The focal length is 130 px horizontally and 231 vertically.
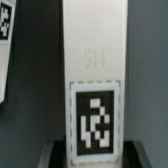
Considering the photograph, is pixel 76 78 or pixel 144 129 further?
pixel 144 129

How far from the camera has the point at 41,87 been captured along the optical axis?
14.9cm

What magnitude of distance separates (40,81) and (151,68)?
13.3 cm

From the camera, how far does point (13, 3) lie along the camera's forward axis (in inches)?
5.11

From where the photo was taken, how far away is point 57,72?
0.148 metres

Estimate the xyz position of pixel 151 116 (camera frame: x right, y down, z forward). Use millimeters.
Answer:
(85, 23, 158)

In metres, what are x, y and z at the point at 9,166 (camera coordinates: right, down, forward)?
(-0.092, 0.057, 0.158)

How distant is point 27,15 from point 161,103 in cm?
16.9

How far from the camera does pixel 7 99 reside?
0.488 ft

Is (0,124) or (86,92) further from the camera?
(0,124)

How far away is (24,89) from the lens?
0.487 feet

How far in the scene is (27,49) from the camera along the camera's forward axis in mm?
144

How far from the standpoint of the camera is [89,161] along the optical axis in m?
0.074

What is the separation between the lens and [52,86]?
149 mm

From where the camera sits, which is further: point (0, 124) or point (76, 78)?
point (0, 124)

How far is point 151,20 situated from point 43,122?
0.476 feet

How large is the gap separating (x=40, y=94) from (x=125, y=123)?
106mm
